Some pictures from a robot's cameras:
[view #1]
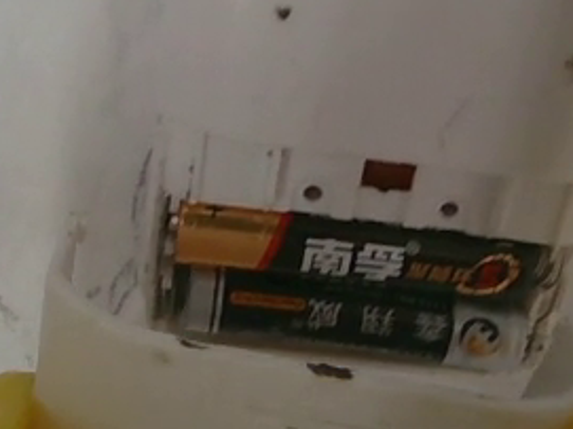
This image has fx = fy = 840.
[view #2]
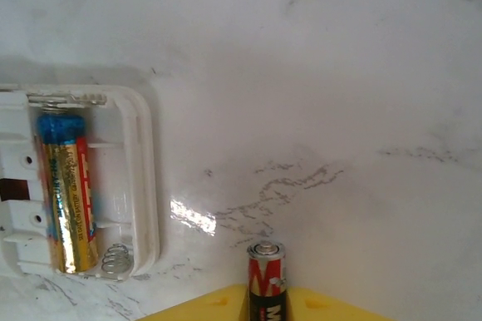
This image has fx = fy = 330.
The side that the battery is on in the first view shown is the right.
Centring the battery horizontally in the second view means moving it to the right.
